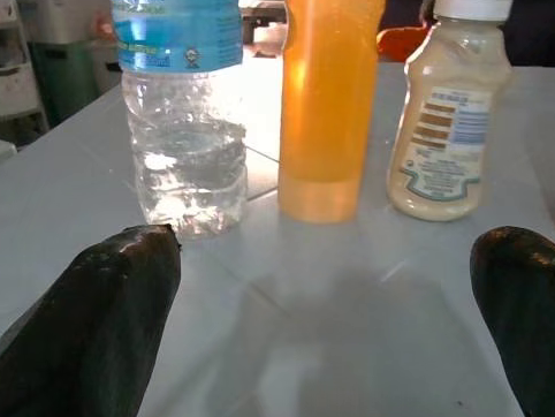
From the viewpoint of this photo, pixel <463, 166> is 27.8cm away.
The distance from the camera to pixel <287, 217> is 30.1cm.
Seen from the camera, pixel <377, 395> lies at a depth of 17.8cm.
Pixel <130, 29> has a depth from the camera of 21.5cm.
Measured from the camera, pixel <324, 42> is 24.2cm away.
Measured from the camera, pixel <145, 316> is 8.1cm away.
